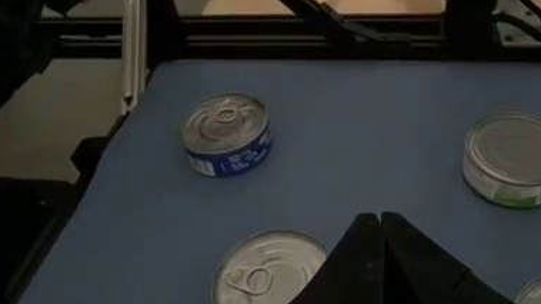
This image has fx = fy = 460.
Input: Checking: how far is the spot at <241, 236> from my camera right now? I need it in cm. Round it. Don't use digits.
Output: Thirty-nine centimetres
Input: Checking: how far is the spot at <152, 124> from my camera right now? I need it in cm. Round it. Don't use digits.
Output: Fifty-one centimetres
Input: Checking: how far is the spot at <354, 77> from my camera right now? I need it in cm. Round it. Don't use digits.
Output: Fifty-one centimetres
